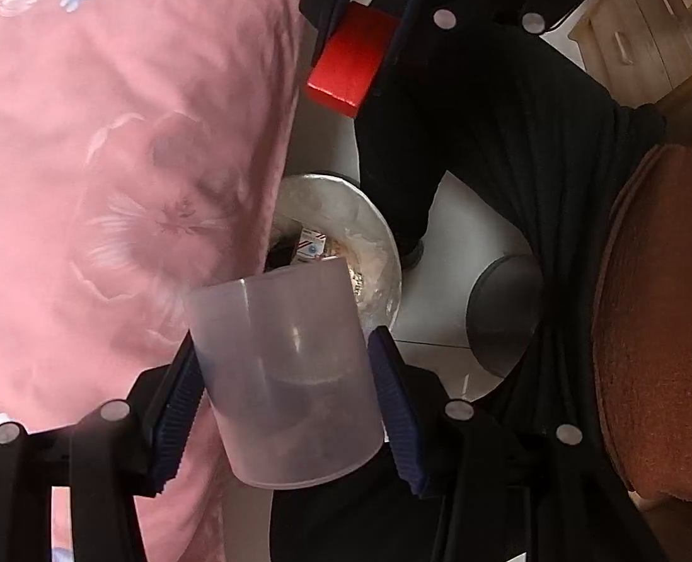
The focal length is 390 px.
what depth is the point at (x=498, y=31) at 29.4 cm.
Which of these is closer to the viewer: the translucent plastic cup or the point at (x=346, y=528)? The translucent plastic cup is closer.
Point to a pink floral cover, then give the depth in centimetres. (x=34, y=137), 19.6 cm
